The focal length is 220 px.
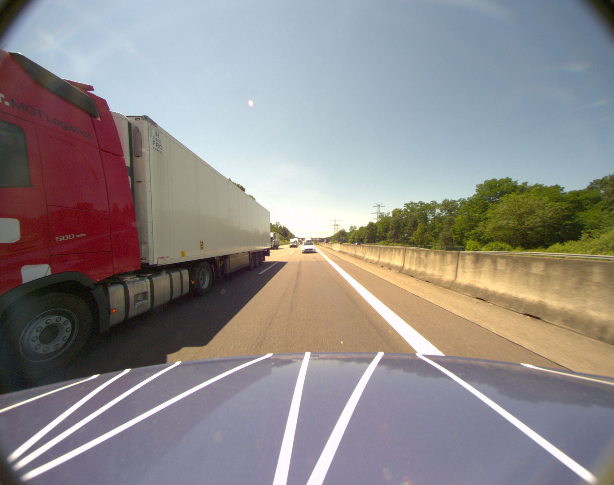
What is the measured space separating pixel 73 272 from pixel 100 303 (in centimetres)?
68

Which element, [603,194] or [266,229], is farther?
[603,194]

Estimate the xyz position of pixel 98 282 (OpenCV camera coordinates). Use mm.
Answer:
(-3119, 559, 3201)

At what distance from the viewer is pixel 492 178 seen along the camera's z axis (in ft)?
250

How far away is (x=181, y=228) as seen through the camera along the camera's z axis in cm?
525

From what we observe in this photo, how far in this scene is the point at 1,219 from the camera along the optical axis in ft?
7.34

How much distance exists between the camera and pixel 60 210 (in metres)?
2.77

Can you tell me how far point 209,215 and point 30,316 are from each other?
15.2ft

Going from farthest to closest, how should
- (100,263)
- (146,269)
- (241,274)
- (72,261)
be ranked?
(241,274) → (146,269) → (100,263) → (72,261)

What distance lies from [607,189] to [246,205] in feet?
353

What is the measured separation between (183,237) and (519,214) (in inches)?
2423

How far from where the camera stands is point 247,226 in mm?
10848

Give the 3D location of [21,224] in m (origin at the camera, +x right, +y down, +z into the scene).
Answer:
(-3.17, -0.23, 2.38)

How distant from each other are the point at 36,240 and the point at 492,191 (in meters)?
99.1

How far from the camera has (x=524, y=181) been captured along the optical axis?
68.8m

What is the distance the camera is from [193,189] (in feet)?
19.2

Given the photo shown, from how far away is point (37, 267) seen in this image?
2.51 m

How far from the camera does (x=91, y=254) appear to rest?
10.3 feet

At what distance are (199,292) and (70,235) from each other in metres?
3.54

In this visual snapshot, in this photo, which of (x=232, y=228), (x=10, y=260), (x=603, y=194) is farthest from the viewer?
(x=603, y=194)

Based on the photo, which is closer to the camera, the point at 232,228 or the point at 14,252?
the point at 14,252

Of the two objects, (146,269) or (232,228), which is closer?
(146,269)

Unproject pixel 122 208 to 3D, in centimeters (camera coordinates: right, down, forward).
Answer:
(-320, -62, 371)
